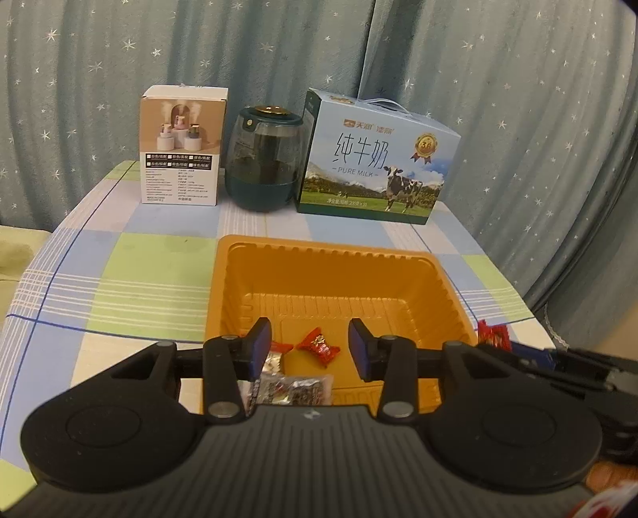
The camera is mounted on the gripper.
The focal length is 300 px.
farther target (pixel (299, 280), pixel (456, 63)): pixel (456, 63)
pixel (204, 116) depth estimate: 39 centimeters
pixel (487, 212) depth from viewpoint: 89 centimeters
